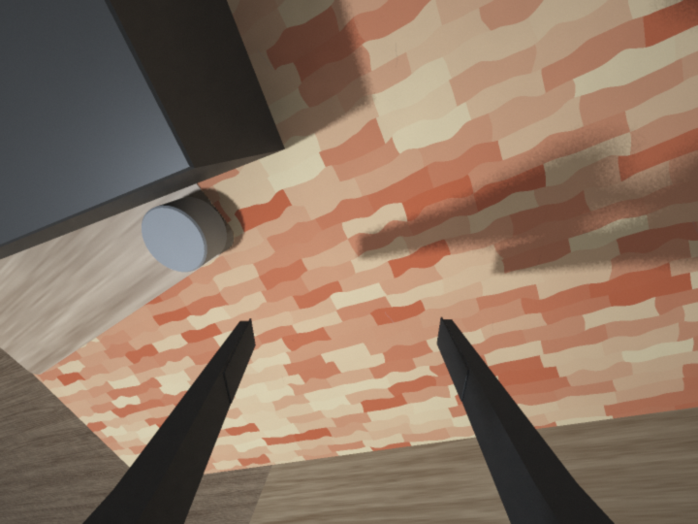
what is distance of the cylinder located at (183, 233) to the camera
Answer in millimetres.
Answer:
157 millimeters.
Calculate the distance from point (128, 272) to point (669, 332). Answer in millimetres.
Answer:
327 millimeters.
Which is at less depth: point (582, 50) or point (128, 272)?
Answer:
Point (582, 50).
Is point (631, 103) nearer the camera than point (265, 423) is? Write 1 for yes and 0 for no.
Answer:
1
